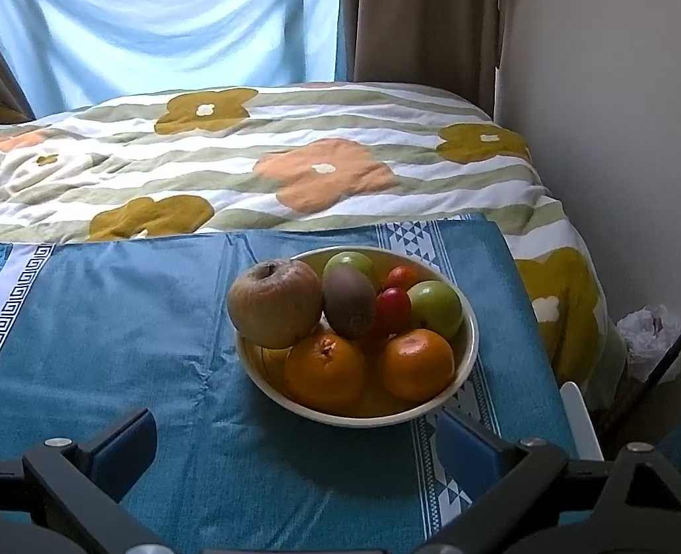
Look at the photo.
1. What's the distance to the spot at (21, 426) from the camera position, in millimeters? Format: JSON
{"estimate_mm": 335}
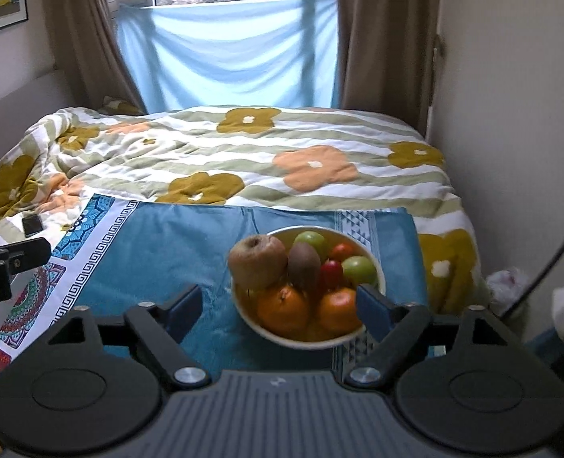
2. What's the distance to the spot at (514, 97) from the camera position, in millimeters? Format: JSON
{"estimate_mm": 650}
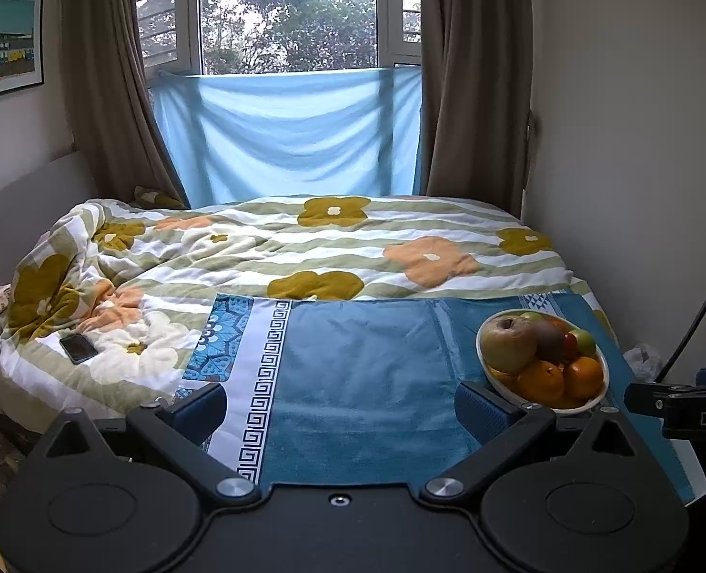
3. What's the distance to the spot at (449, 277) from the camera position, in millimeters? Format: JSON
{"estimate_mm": 978}
